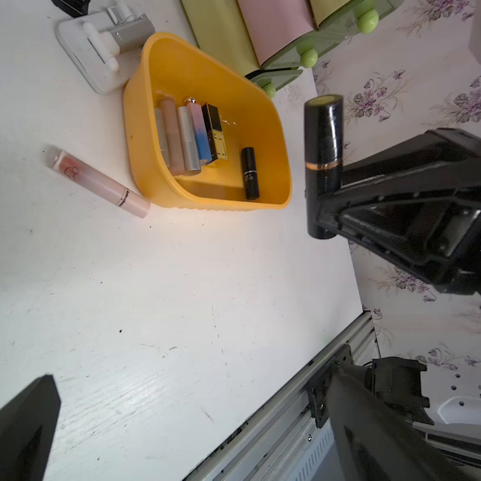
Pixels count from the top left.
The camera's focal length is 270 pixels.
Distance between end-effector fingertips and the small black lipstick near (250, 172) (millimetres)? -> The small black lipstick near (250, 172) is 350 millimeters away.
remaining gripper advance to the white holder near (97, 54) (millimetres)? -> About 246 millimeters, forward only.
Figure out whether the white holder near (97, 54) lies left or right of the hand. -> Left, judging by the image.
